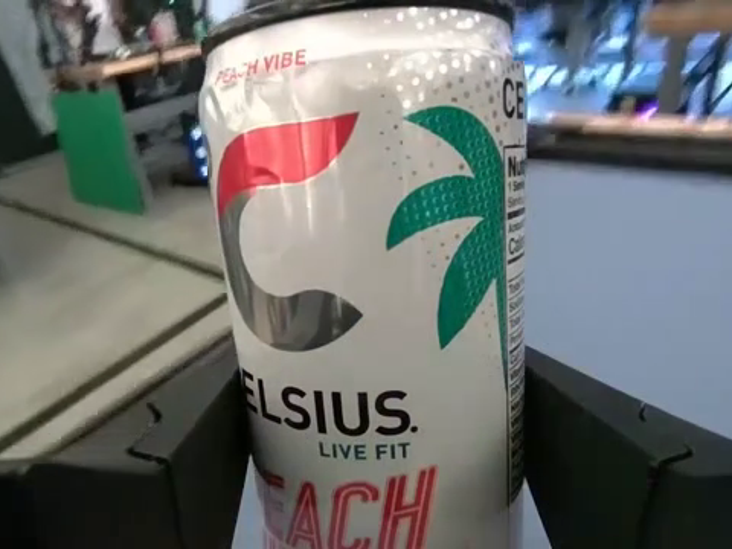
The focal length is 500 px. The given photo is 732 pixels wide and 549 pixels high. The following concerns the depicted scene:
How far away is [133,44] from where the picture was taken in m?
2.82

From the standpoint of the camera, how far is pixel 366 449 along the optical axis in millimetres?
75

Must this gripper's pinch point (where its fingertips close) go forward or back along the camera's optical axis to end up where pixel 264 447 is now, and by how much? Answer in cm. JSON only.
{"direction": "back", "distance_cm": 2.7}

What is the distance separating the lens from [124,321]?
6.631 ft

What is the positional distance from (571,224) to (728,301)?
0.466 feet

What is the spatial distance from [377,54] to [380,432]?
0.176 ft

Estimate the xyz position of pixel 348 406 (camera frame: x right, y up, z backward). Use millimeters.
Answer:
(-3, -20, -74)

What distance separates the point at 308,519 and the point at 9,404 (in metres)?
2.00

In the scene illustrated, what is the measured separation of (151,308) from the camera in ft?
6.85

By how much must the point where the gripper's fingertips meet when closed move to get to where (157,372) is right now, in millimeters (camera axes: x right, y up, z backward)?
(-741, -328, -1585)

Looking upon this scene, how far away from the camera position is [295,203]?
0.07m

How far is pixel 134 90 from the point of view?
112.35 inches

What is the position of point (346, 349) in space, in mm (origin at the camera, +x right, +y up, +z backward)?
(-3, -11, -72)

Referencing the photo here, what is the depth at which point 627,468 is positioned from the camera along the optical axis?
0.07m

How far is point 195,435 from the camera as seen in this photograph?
0.222ft

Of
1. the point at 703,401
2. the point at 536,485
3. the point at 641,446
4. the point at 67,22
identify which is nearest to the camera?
the point at 641,446

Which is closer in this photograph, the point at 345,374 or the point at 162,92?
the point at 345,374

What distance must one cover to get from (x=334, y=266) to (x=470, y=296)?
2.1 cm

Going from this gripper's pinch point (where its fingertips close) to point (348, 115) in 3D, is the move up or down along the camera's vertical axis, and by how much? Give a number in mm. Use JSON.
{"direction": "up", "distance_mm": 41}

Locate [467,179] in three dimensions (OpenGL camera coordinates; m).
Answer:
(0.014, 0.013, -0.071)

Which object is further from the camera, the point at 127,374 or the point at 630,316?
the point at 127,374

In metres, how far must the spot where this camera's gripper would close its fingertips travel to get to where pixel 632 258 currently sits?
0.33

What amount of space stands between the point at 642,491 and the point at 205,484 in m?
0.06

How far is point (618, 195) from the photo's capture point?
1.585ft

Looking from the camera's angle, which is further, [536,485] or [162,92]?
[162,92]

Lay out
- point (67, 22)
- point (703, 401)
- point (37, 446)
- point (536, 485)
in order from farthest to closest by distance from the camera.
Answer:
point (67, 22) > point (37, 446) > point (703, 401) > point (536, 485)

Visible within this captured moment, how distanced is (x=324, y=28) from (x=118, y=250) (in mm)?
2974
